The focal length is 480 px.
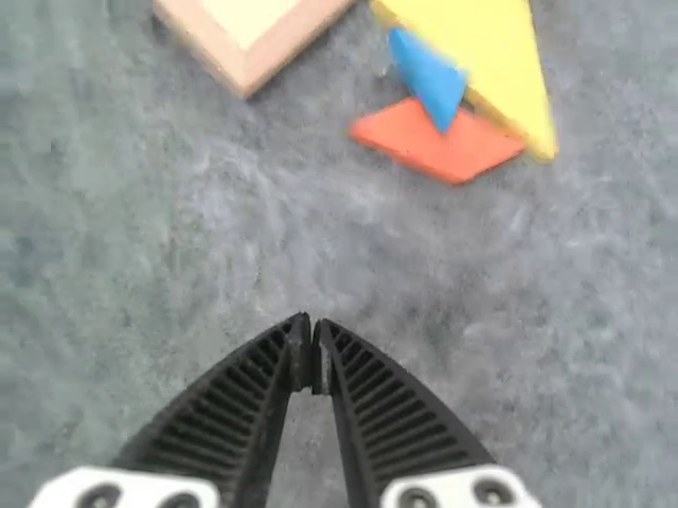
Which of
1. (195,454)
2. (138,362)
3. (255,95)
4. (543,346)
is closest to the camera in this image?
(195,454)

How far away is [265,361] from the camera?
0.11 meters

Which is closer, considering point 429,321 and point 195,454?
point 195,454

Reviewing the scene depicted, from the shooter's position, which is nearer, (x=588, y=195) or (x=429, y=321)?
(x=429, y=321)

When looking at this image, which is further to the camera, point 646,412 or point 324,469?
point 646,412

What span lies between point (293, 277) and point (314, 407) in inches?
1.74

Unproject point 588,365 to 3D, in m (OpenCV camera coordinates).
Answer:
(0.105, 0.048, 0.199)

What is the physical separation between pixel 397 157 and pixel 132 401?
121mm

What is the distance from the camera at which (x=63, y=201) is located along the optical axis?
14.4 cm

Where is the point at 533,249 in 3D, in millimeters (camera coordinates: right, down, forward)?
(81, 0, 197)

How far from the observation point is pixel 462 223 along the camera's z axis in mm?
188

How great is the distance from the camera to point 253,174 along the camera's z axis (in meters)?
0.16

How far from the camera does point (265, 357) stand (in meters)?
0.11

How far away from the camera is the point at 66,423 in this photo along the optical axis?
0.14 m

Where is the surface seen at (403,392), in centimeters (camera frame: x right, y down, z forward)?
(1.4, 2.9, 9.9)

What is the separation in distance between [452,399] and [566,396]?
0.05 m

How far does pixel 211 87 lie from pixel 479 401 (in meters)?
0.15

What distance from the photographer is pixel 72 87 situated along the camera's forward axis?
14.8cm

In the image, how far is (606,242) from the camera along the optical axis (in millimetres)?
210

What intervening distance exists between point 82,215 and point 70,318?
0.03 metres

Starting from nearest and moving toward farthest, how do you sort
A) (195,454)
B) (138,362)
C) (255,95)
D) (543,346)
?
(195,454) < (138,362) < (255,95) < (543,346)

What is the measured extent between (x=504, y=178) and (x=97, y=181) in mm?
150

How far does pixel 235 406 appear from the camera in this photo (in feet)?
0.31
